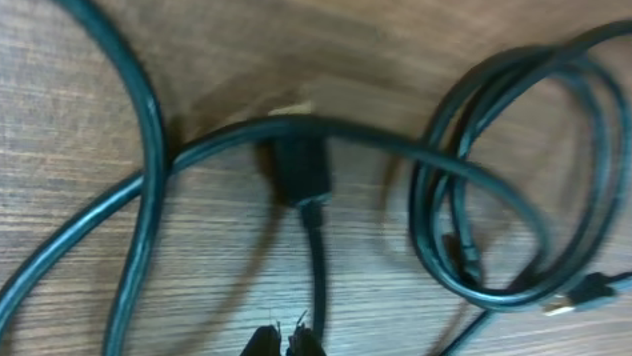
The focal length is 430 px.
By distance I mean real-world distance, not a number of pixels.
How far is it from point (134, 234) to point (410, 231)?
96 millimetres

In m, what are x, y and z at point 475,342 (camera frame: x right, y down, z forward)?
(0.076, 0.079, 0.209)

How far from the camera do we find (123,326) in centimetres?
11.3

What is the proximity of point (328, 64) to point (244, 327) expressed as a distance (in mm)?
85

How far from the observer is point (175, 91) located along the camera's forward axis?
0.340 feet

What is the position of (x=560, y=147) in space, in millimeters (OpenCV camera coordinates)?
(104, -13, 191)

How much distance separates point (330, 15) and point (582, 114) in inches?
5.21

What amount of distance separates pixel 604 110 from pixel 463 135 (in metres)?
0.091

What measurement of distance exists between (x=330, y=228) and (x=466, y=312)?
0.094 meters

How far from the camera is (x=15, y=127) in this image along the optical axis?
8.9 centimetres

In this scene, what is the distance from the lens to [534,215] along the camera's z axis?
0.191 metres

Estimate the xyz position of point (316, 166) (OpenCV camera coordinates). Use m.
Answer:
(0.000, -0.003, 0.122)

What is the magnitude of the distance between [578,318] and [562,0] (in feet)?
0.603

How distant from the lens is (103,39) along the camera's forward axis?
92 millimetres

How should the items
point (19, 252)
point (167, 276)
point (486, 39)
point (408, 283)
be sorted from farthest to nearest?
point (408, 283) > point (486, 39) > point (167, 276) > point (19, 252)

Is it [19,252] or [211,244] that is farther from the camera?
[211,244]

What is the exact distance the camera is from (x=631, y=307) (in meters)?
0.289

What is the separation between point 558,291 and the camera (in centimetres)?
20.6

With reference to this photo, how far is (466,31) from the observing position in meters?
0.144

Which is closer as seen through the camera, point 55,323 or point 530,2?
point 55,323

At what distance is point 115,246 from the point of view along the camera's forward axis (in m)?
0.107

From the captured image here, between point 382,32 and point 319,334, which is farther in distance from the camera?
point 319,334

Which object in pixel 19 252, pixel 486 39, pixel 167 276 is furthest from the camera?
pixel 486 39
